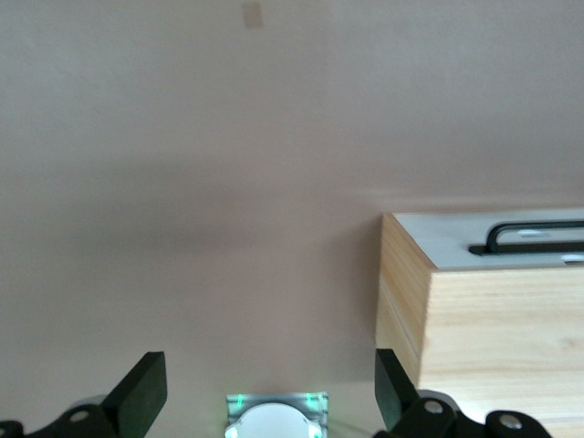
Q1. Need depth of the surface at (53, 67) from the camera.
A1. Maybe 476 mm.

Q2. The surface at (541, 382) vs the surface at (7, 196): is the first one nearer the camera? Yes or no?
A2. Yes.

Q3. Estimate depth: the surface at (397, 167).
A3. 530 mm from the camera.

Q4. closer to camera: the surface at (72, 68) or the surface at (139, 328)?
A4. The surface at (72, 68) is in front.

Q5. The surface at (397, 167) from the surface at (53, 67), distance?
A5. Estimated: 502 mm.

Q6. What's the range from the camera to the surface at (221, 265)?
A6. Roughly 579 mm.

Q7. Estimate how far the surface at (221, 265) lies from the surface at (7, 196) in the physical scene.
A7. Around 338 mm, point to point.

